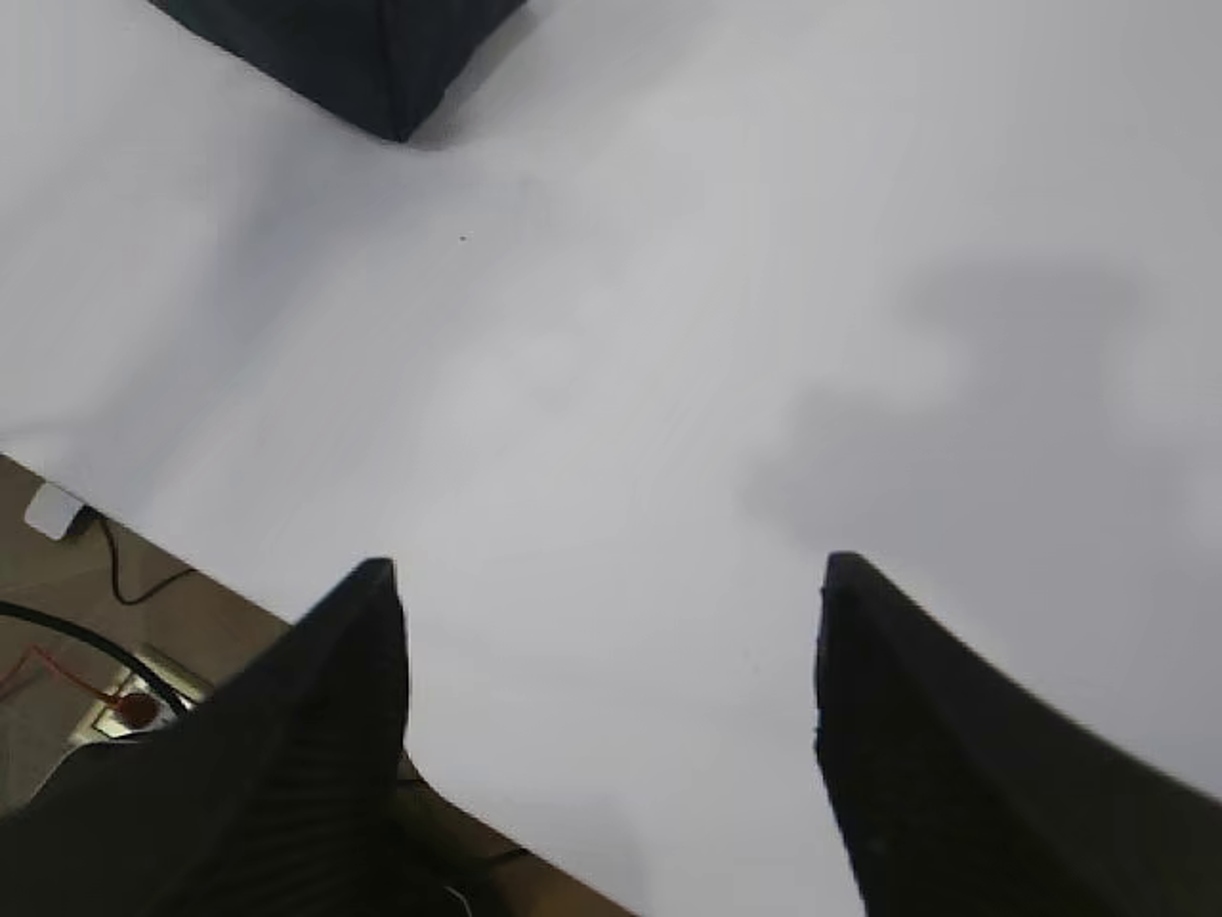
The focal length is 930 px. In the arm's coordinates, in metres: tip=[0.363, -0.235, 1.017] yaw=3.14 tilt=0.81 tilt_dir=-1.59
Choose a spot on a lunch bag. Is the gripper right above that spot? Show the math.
Lunch bag: at (354, 46)
Going straight down, the gripper lands at: (587, 743)
Error right in the picture ≈ -0.103 m
Error up in the picture ≈ 0.295 m
Picture right, in the arm's axes = (cos(yaw), sin(yaw)) = (cos(3.14), sin(3.14)) = (-1.000, 0.002)
Picture up, in the arm's axes = (-sin(yaw), cos(yaw)) = (-0.002, -1.000)
Move = error right × picture right + error up × picture up = -0.103 × (-1.000, 0.002) + 0.295 × (-0.002, -1.000) = (0.102, -0.295) m
Goal = tip + move = (0.363, -0.235) + (0.102, -0.295) = (0.465, -0.530) m
Length of the move = √(0.102² + (-0.295)²) = 0.312 m
Lined up (within 0.02 m)? 0.312 ≥ 0.02, so no
